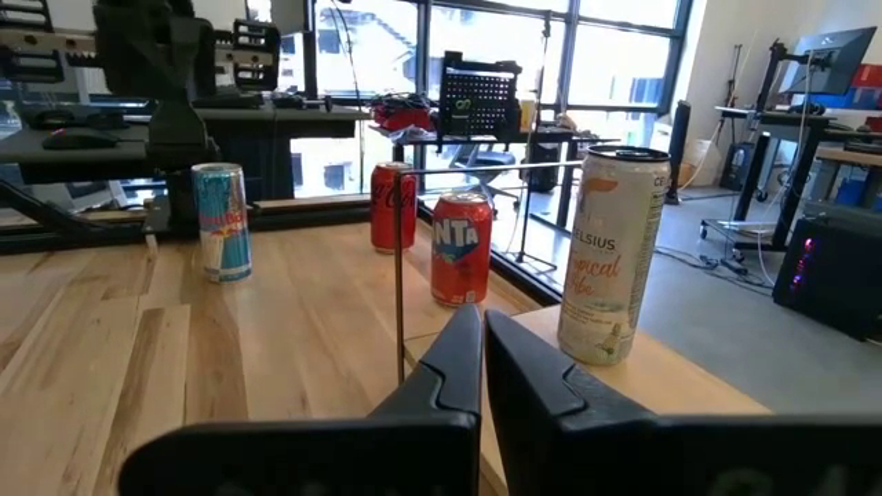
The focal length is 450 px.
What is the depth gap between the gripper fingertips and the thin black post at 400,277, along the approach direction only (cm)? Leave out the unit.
21.2
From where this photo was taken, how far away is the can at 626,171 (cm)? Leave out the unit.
28.1
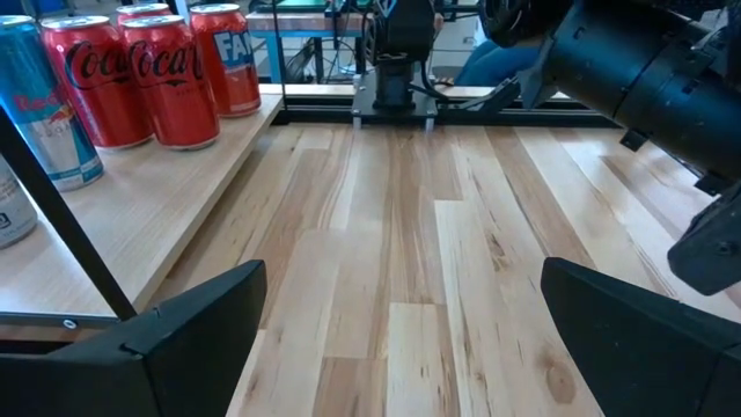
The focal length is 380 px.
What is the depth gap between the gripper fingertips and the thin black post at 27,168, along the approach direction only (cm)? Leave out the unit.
5.6
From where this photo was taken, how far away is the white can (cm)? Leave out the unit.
27.6
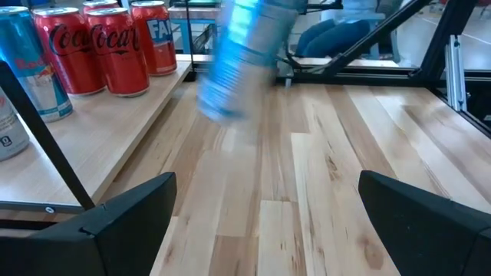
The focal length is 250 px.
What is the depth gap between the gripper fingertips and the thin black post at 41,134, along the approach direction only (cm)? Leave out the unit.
6.4
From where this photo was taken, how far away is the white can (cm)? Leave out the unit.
27.4
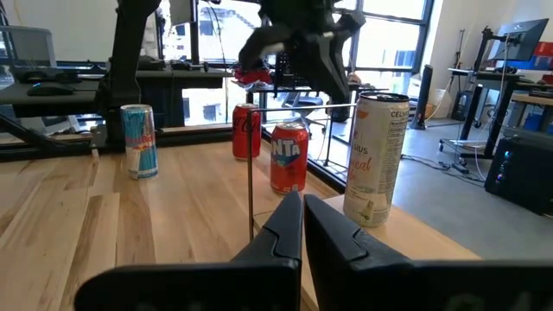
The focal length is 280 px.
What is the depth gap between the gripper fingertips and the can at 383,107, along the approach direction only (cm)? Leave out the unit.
19.1
